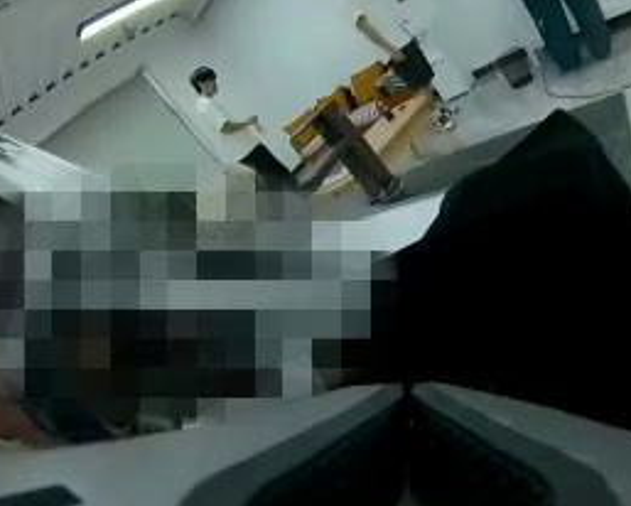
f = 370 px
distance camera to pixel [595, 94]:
1.6 m.
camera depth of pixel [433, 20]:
3.1 m.
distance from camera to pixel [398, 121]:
2.2 m.
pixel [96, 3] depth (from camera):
3.1 m.
